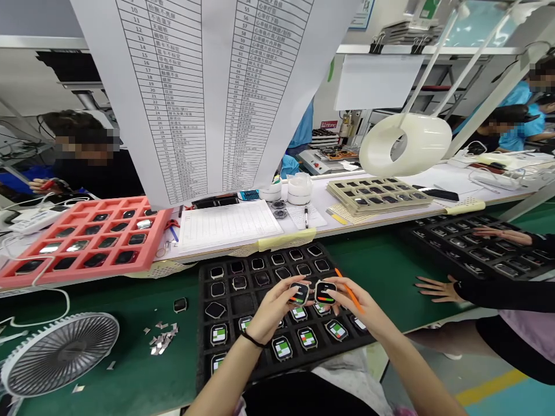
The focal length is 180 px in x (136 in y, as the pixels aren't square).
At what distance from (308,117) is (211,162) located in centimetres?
192.7

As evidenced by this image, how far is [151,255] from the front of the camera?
0.47 metres

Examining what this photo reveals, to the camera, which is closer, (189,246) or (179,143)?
(179,143)

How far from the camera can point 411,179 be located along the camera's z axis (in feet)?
2.73

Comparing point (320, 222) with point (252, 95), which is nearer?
point (252, 95)

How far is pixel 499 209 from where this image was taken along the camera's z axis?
945 mm

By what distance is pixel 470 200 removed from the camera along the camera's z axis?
0.74 m

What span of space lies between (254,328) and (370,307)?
0.19 m

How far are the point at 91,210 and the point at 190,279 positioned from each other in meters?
0.45

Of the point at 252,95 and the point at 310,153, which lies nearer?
the point at 252,95

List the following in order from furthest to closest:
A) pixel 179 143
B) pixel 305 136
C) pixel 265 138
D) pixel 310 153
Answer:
1. pixel 305 136
2. pixel 310 153
3. pixel 265 138
4. pixel 179 143

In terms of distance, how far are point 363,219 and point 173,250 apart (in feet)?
1.99

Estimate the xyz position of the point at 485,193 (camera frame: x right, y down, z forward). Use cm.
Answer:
(86.2, -8.1, 78.5)

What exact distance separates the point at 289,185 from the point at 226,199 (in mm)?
240

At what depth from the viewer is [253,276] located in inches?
22.59

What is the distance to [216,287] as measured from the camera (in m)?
0.55

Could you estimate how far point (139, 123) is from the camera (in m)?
0.17

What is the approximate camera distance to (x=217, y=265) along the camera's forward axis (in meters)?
0.61

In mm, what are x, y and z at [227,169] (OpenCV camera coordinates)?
(-78, -80, 288)

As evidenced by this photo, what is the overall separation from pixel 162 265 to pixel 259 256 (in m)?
0.29

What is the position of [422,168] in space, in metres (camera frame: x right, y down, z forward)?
(0.225, -0.082, 0.293)

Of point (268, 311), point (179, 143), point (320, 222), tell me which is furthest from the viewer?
point (320, 222)

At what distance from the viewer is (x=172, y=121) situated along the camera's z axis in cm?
18.7
